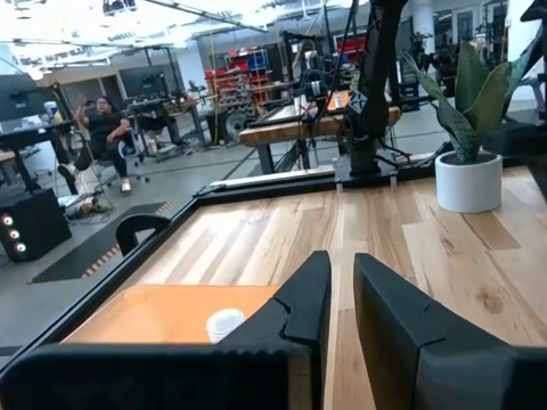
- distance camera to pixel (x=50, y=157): 428.0 cm
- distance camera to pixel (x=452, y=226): 51.4 cm
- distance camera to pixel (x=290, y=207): 75.5 cm
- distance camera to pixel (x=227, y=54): 481.5 cm
